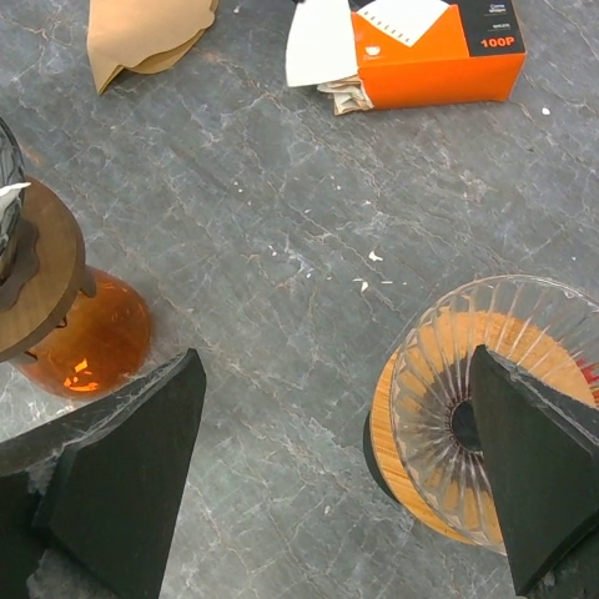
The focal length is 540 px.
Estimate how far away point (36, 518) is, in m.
0.068
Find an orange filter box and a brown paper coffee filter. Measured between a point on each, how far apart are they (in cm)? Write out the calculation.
Orange filter box: pixel (404, 53), depth ~ 40.9 cm
Brown paper coffee filter: pixel (144, 31), depth ~ 46.4 cm
Gap across the image ~ 22.4 cm
Depth gap = 46.4 - 40.9 = 5.5 cm
Total distance = sqrt(gap across the image**2 + depth gap**2) = sqrt(22.4**2 + 5.5**2) = 23.1 cm
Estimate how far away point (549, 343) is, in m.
0.218
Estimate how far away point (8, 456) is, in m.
0.078
